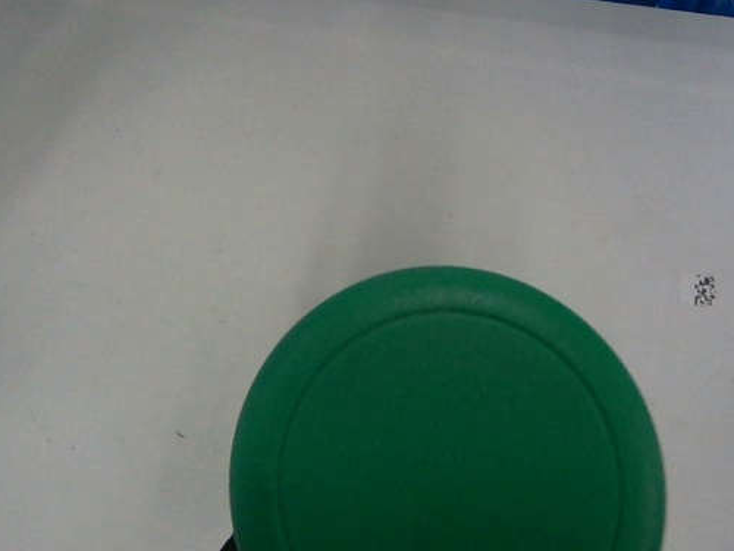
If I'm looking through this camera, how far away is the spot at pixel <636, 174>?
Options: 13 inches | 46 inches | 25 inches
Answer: 13 inches
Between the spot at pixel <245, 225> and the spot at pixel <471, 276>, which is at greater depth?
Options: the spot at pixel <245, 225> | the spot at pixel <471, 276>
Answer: the spot at pixel <245, 225>
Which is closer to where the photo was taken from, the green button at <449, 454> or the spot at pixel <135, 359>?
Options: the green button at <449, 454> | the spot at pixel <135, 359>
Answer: the green button at <449, 454>
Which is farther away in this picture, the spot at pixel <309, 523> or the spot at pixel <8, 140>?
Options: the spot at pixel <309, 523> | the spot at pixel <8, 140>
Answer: the spot at pixel <8, 140>
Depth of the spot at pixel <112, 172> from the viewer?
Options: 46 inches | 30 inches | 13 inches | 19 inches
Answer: 13 inches
